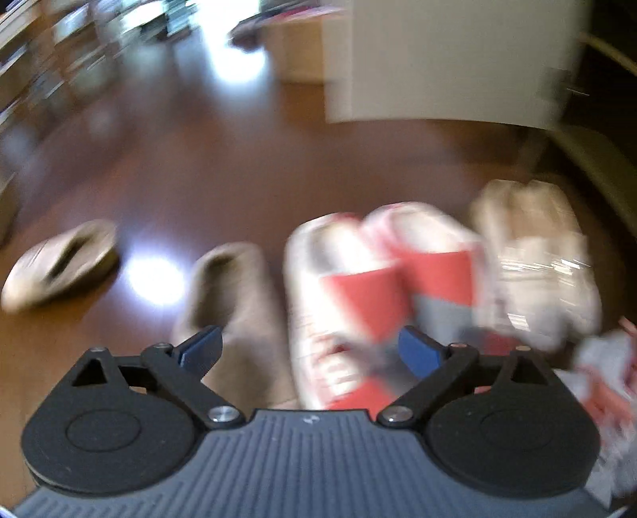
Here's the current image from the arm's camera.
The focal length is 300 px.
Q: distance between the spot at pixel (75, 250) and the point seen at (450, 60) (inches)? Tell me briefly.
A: Roughly 24.6 inches.
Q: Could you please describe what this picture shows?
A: A black and grey gripper with blue pads is held in front of several shoes on a shiny dark wooden floor, with a white panel in the background.
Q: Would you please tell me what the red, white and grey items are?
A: They are a pair of shoes.
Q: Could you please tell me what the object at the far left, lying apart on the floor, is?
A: It is a beige slip-on shoe.
